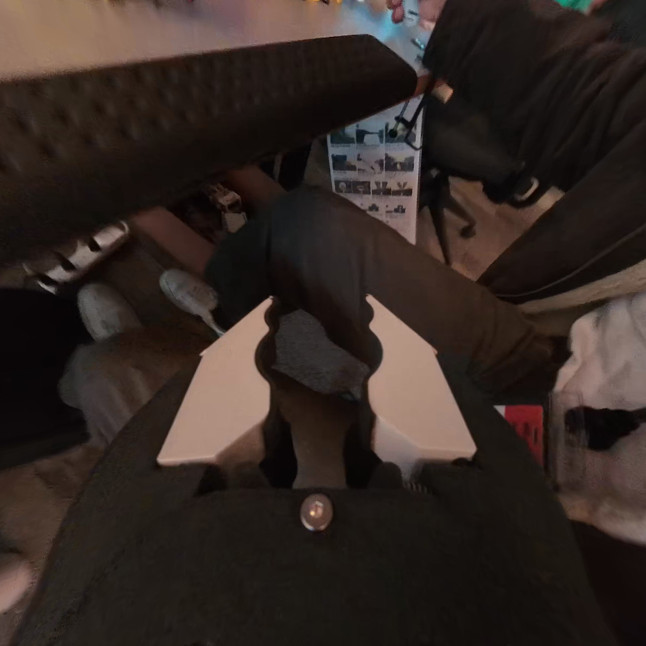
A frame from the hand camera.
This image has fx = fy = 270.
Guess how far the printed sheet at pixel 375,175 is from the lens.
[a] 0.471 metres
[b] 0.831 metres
b
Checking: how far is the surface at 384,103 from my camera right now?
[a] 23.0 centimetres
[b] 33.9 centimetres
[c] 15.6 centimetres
b
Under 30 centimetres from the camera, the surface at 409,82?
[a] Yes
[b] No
b
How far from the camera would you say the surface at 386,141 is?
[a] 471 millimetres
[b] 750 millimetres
b
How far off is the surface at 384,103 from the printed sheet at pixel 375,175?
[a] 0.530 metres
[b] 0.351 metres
a
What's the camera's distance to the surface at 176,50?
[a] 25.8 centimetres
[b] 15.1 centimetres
a
